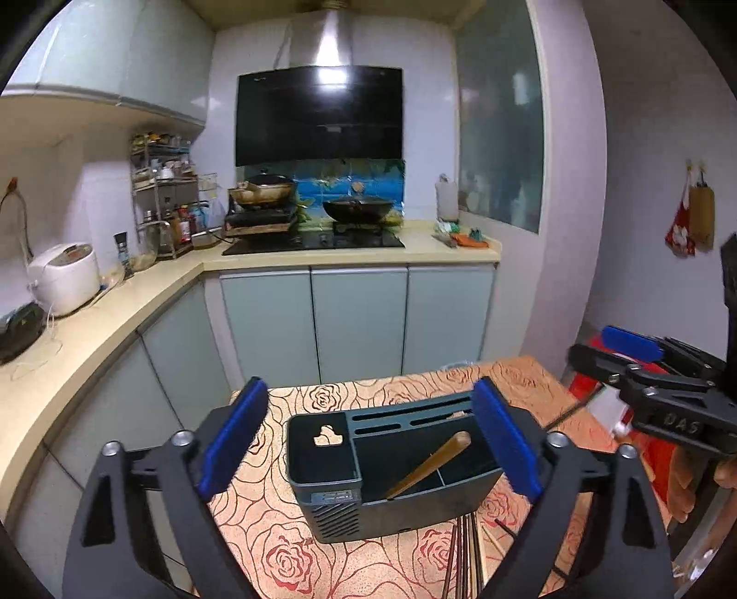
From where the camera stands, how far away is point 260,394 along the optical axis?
0.335 ft

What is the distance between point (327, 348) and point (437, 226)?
2.873ft

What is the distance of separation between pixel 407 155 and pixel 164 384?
150.4 cm

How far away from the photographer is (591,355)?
135 millimetres

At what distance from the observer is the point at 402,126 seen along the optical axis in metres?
1.205

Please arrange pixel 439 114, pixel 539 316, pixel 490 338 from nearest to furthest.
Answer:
pixel 539 316
pixel 490 338
pixel 439 114

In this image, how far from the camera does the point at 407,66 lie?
1141 millimetres

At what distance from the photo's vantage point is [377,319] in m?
1.130

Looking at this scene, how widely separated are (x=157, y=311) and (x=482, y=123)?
149.1 cm

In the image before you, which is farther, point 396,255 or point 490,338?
point 490,338

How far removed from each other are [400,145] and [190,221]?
1.113 m

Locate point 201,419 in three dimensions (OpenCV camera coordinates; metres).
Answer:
(-0.623, 0.426, 0.866)

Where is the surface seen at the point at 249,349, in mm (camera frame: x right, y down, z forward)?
(-506, 185, 1135)

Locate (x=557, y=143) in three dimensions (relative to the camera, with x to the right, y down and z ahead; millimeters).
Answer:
(594, -511, 635)

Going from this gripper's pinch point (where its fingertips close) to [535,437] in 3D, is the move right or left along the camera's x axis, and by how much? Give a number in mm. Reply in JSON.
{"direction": "right", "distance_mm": 54}

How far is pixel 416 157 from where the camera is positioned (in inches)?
54.42

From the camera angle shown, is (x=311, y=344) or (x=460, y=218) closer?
(x=311, y=344)

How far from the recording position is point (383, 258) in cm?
103.2

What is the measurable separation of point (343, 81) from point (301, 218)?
77.7cm

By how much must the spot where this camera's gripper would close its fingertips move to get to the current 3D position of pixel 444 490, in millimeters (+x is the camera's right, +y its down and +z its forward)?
(71, 137, 86)

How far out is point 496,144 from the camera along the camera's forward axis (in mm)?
977

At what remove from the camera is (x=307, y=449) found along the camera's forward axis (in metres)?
0.226

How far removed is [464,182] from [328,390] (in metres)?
1.315

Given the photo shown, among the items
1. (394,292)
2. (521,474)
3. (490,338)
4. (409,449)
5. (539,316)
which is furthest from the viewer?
(490,338)

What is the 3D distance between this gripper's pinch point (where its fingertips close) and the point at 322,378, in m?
1.156

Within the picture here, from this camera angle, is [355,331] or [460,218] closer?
[355,331]

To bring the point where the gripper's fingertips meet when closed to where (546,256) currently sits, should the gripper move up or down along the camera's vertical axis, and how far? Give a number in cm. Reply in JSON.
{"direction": "up", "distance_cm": 19.7}
